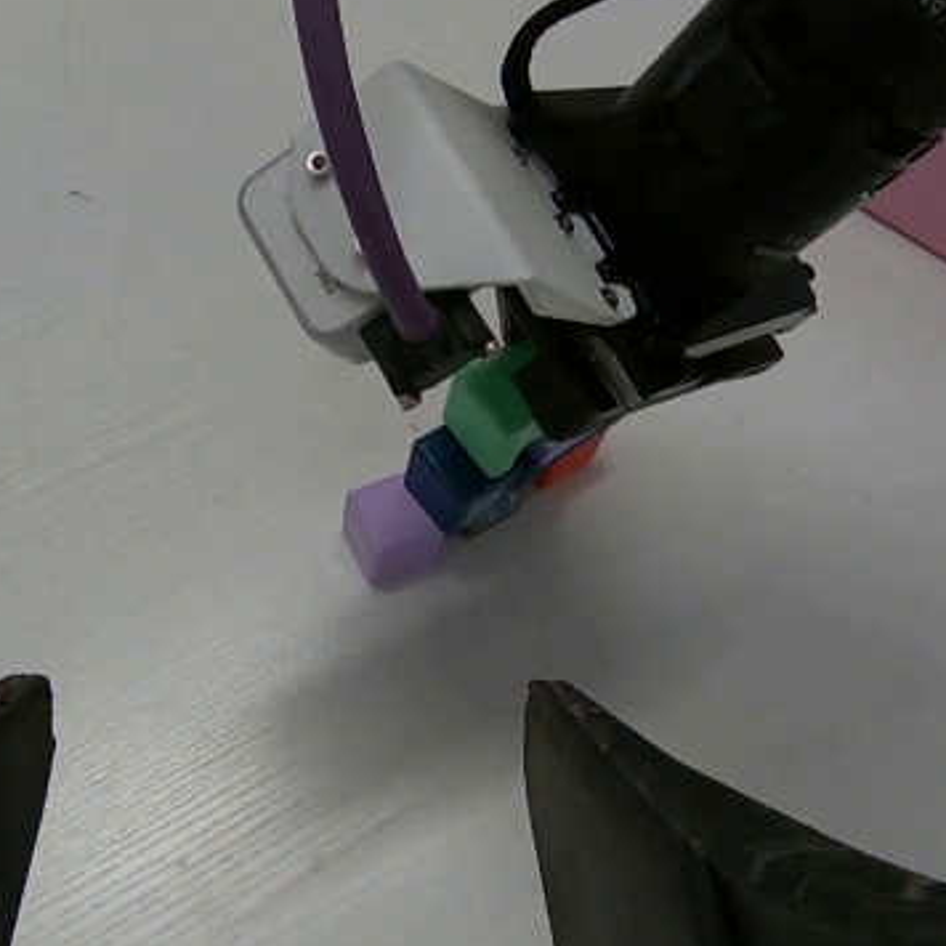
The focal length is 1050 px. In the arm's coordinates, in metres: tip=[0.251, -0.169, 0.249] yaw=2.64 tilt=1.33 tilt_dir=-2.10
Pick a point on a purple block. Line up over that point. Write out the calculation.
Purple block: at (389, 532)
Spot straight below the gripper: (254, 926)
Gap right in the image ≈ 0.047 m
Gap up in the image ≈ 0.139 m
Image right, in the arm's axes = (cos(yaw), sin(yaw)) = (cos(2.64), sin(2.64)) = (-0.877, 0.481)
Image up, in the arm's axes = (-sin(yaw), cos(yaw)) = (-0.481, -0.877)
Move = gap right × image right + gap up × image up = 0.047 × (-0.877, 0.481) + 0.139 × (-0.481, -0.877) = (-0.108, -0.099) m
Goal = tip + move = (0.251, -0.169) + (-0.108, -0.099) = (0.143, -0.268) m
Length of the move = √((-0.108)² + (-0.099)²) = 0.147 m
Already lined up (within 0.02 m)? 0.147 ≥ 0.02, so no
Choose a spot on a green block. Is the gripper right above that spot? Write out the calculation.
Green block: at (490, 421)
Spot straight below the gripper: (254, 926)
Gap right in the image ≈ 0.073 m
Gap up in the image ≈ 0.150 m
Image right, in the arm's axes = (cos(yaw), sin(yaw)) = (cos(2.64), sin(2.64)) = (-0.877, 0.481)
Image up, in the arm's axes = (-sin(yaw), cos(yaw)) = (-0.481, -0.877)
Move = gap right × image right + gap up × image up = 0.073 × (-0.877, 0.481) + 0.150 × (-0.481, -0.877) = (-0.136, -0.096) m
Goal = tip + move = (0.251, -0.169) + (-0.136, -0.096) = (0.115, -0.265) m
Length of the move = √((-0.136)² + (-0.096)²) = 0.166 m
Lined up (within 0.02 m)? 0.166 ≥ 0.02, so no
